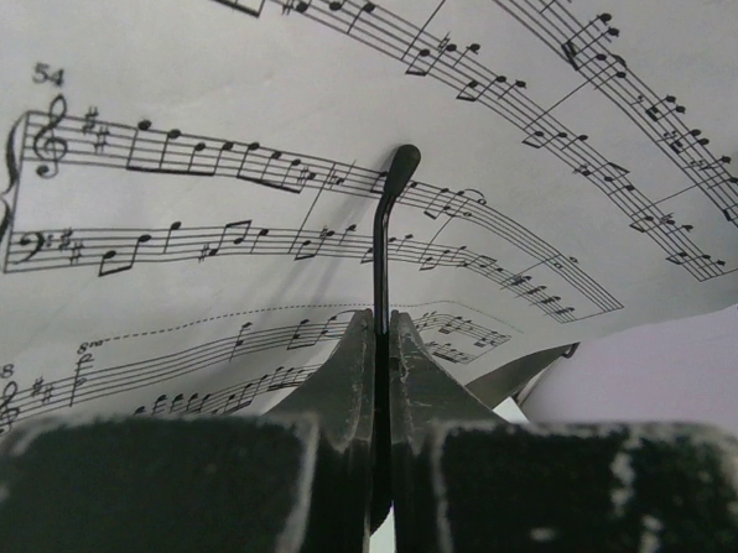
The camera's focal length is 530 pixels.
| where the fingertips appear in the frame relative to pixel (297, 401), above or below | above |
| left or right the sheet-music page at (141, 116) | left |
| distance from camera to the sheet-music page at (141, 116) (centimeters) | 9.2 |
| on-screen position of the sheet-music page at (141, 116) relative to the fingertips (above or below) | above |
